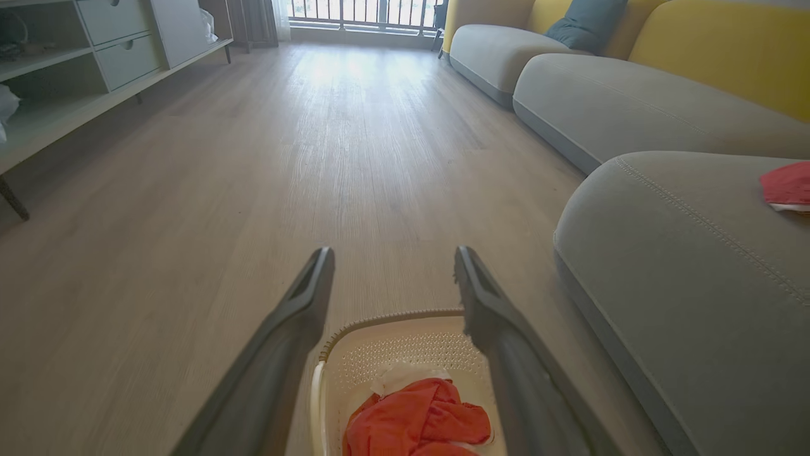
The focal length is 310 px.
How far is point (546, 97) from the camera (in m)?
1.380
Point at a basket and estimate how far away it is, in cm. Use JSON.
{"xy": [420, 337], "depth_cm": 49.9}
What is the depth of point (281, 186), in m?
1.016
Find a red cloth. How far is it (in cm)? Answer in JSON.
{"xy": [409, 423], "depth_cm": 44.2}
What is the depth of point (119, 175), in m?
0.996
